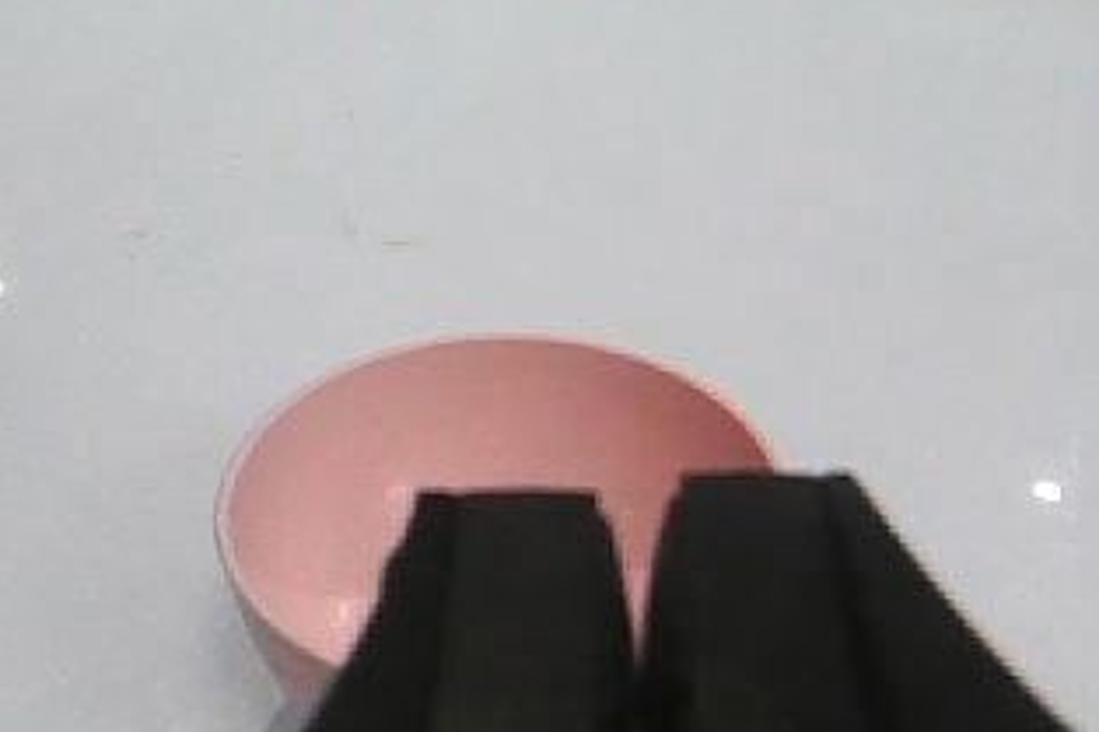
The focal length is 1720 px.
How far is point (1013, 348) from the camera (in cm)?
57.9
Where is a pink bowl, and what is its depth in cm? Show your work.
Position in the image: (460, 415)
Endpoints: (221, 554), (749, 429)
Span in pixels = sqrt((749 - 221)^2 + (554 - 429)^2) = 543 px
Real span: about 13.2 cm
Distance from the camera = focal length * real span / span in pixels = 1720 * 13.2 / 543 = 41.8 cm
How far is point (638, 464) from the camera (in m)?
0.44
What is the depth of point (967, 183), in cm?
68.3
